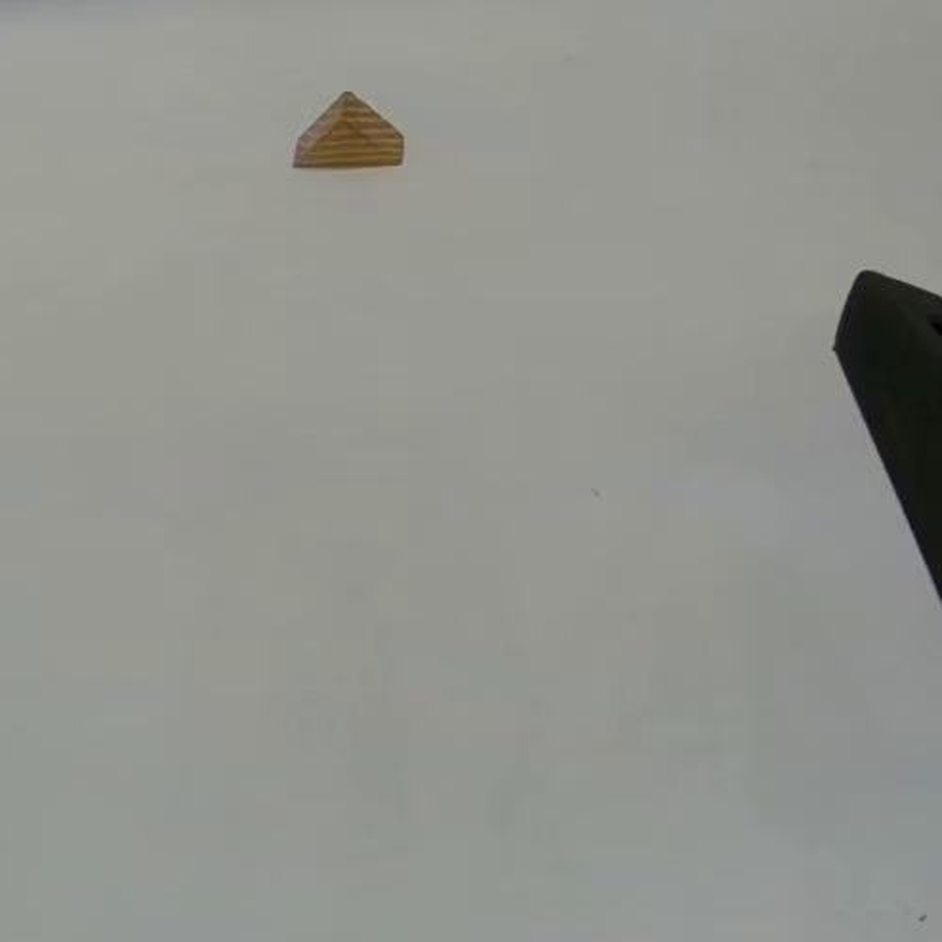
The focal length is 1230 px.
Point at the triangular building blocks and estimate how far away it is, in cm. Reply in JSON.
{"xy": [349, 132], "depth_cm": 54.1}
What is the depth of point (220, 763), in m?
0.329
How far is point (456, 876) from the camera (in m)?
0.300
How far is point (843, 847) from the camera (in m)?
0.296
